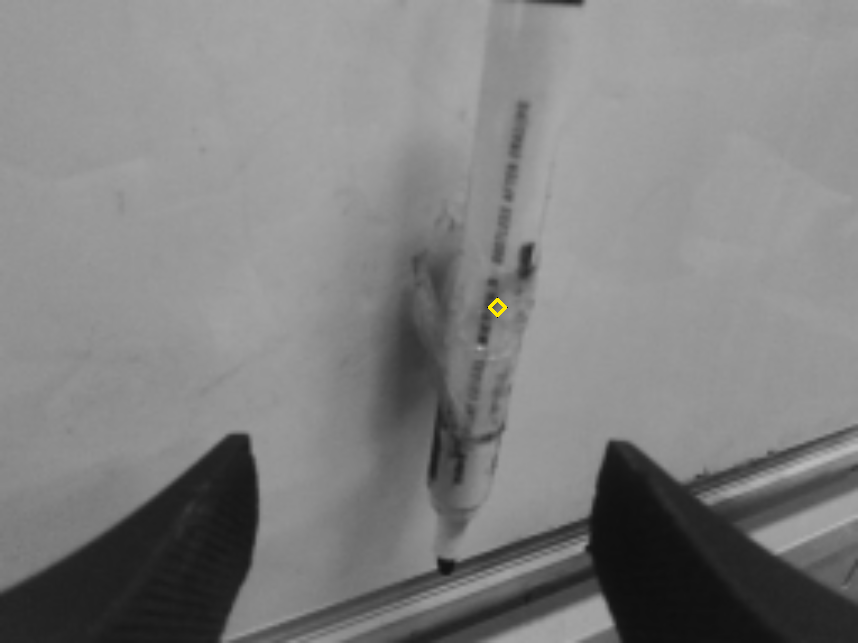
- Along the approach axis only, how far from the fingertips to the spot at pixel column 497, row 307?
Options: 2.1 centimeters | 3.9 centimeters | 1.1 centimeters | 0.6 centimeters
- 2.1 centimeters
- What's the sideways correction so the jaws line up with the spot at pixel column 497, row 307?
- Right: 1.4 centimeters
